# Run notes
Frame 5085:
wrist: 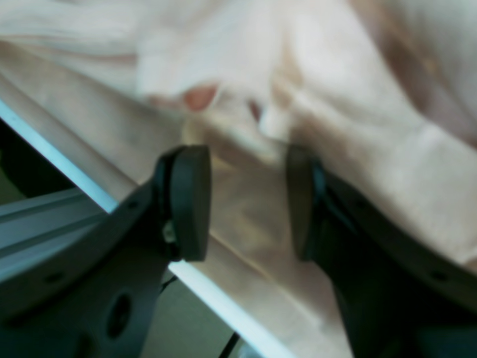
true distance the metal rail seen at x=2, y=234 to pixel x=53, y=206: 0.042 m
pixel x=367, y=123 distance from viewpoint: 0.111 m
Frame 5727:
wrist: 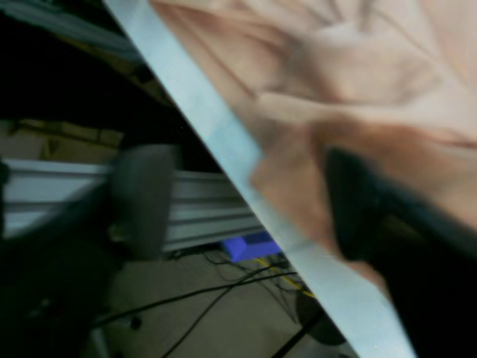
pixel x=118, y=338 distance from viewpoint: 1.682 m
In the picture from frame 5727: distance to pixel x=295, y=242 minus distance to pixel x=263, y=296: -0.881 m
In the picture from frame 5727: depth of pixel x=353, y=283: 0.179 m
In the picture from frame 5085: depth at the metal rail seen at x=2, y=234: 0.200 m
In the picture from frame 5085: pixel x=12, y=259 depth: 0.193 m
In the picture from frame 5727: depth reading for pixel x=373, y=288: 0.171 m
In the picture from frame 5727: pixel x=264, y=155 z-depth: 0.209 m
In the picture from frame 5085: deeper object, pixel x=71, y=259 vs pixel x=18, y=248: pixel x=18, y=248
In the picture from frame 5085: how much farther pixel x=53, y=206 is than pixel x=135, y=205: 0.152 m
